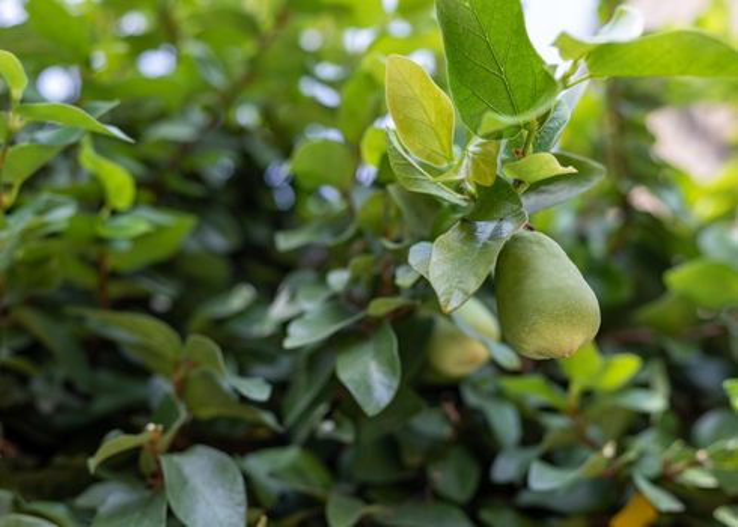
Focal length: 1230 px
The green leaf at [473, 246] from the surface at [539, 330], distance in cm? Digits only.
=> 4.9
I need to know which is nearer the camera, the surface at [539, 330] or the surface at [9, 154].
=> surface at [539, 330]
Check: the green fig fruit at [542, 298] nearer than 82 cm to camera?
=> Yes
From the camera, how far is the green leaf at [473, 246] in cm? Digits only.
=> 56.2
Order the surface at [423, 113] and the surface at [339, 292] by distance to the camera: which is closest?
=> surface at [423, 113]
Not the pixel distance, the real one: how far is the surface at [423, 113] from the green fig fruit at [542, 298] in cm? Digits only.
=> 10.2
